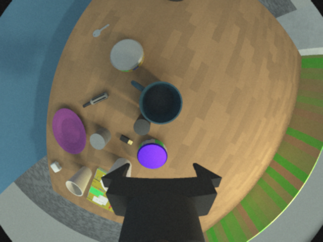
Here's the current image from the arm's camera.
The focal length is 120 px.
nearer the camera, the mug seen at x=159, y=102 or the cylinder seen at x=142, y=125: cylinder
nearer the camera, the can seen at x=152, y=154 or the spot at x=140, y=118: spot at x=140, y=118
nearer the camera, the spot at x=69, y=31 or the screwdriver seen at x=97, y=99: screwdriver seen at x=97, y=99
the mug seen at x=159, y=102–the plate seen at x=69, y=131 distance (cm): 31.4
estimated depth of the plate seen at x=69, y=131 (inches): 12.4
